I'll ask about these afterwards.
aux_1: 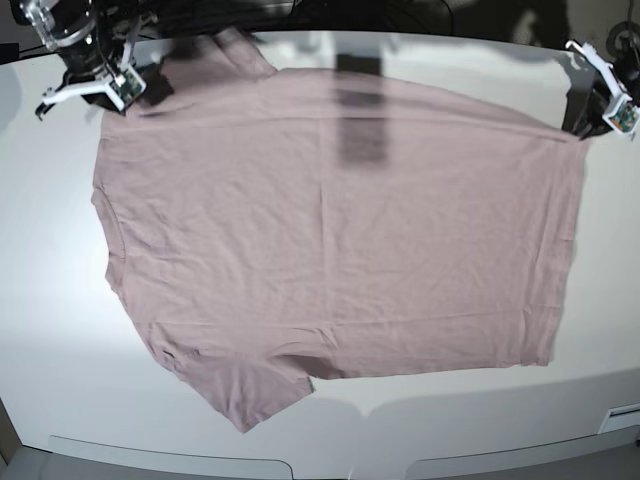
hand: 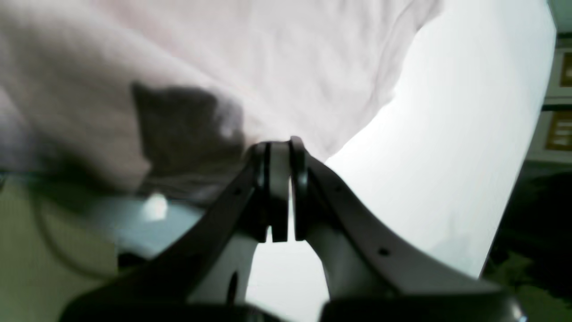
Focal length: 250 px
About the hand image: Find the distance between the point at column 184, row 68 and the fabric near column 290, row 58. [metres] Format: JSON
{"answer_m": 0.08}
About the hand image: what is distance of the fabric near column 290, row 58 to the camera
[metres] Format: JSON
{"answer_m": 0.20}
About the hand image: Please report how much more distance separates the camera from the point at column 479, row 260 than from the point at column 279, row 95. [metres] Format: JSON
{"answer_m": 0.32}
